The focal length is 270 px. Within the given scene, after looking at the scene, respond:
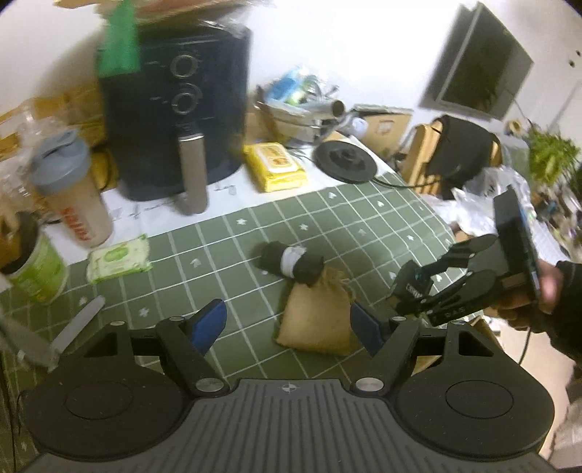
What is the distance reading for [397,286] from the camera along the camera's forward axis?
31.8cm

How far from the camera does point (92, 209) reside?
308 mm

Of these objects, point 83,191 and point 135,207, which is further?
point 135,207

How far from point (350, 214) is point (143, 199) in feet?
1.263

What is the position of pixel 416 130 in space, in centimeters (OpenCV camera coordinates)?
(30.3, -26.6, 55.1)

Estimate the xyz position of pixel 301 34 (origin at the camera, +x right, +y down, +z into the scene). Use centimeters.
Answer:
(3.8, -60.1, 61.0)

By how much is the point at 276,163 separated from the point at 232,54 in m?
0.232

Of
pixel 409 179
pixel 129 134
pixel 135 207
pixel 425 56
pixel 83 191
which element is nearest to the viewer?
pixel 83 191

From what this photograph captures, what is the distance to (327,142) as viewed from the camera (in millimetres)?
613

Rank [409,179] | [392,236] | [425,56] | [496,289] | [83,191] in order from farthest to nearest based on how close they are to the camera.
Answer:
[425,56], [409,179], [392,236], [83,191], [496,289]

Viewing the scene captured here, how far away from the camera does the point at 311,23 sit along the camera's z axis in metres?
0.586

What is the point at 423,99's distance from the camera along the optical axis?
1023 mm

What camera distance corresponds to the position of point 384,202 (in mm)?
545

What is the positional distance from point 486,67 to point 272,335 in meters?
1.450

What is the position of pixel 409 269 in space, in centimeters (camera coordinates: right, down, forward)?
(16.2, 3.5, 33.6)

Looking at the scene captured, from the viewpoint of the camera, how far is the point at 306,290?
0.375m

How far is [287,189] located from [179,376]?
47.0 centimetres

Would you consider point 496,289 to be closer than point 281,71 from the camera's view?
Yes

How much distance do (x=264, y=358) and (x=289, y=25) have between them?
793 millimetres

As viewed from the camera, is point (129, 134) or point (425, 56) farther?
point (425, 56)

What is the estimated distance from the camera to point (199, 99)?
0.321 meters

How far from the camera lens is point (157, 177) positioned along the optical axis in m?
0.396

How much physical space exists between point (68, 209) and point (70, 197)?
0.020 meters
